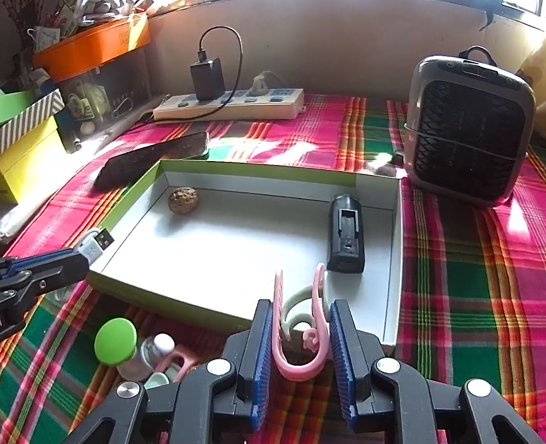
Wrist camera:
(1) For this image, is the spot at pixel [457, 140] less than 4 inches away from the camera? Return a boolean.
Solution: false
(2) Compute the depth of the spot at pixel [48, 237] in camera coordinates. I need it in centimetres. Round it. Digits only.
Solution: 29
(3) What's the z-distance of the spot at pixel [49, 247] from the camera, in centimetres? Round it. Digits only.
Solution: 28
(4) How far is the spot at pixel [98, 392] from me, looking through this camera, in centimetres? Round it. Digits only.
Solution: 16
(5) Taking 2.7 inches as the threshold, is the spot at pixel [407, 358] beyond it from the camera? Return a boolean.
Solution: true
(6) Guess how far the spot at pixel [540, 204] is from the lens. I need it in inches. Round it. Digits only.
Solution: 10
